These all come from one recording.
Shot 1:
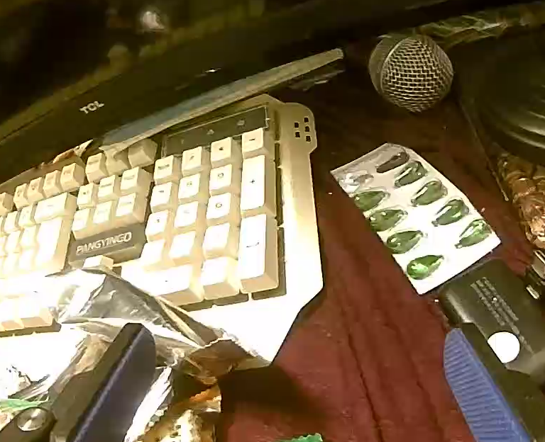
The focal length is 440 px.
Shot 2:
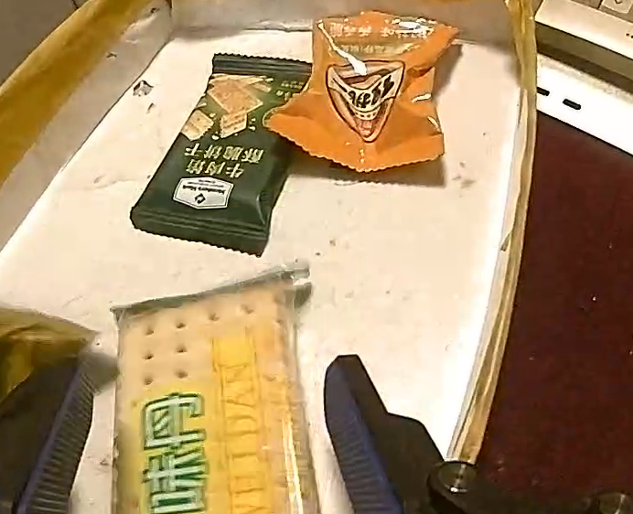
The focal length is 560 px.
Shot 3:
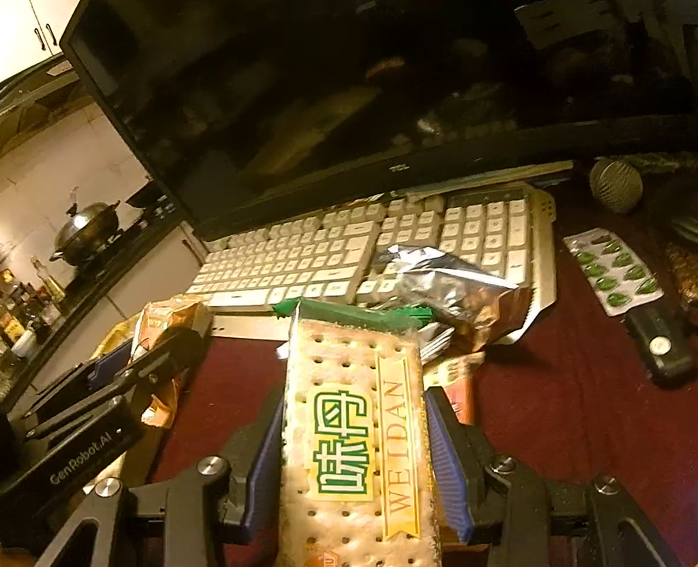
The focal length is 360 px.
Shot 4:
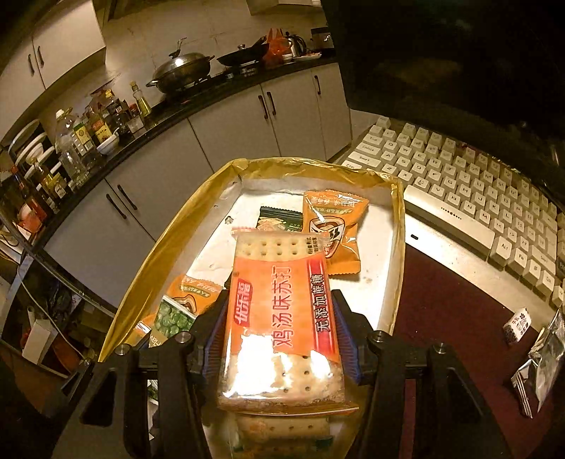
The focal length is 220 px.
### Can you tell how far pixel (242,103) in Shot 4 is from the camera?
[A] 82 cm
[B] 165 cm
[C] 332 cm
[A] 82 cm

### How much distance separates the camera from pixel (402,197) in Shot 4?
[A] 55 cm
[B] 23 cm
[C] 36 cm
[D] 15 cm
[D] 15 cm

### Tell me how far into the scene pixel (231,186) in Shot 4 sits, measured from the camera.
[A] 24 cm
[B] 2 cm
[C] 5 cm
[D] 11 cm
[A] 24 cm

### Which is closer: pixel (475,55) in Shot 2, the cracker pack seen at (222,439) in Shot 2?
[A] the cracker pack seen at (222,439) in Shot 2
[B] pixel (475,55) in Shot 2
[A] the cracker pack seen at (222,439) in Shot 2

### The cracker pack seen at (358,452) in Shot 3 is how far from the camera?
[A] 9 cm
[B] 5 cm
[A] 9 cm

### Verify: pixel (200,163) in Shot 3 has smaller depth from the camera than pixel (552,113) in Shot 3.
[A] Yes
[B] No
[B] No

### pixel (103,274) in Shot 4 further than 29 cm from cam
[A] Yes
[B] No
[A] Yes

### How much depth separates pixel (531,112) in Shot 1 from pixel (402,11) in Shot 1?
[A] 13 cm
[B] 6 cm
[B] 6 cm

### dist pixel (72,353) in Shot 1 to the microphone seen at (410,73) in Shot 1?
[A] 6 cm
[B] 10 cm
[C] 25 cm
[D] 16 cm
[C] 25 cm

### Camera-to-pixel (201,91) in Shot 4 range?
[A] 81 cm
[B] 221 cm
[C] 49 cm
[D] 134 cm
[A] 81 cm

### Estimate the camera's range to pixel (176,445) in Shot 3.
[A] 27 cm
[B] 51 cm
[A] 27 cm

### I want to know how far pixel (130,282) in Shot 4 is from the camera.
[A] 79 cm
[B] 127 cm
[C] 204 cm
[A] 79 cm

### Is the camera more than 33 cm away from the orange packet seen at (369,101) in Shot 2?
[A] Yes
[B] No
[B] No

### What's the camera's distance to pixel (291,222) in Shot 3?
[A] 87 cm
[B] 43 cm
[B] 43 cm

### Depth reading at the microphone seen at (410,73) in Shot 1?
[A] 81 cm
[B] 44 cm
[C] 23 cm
[C] 23 cm

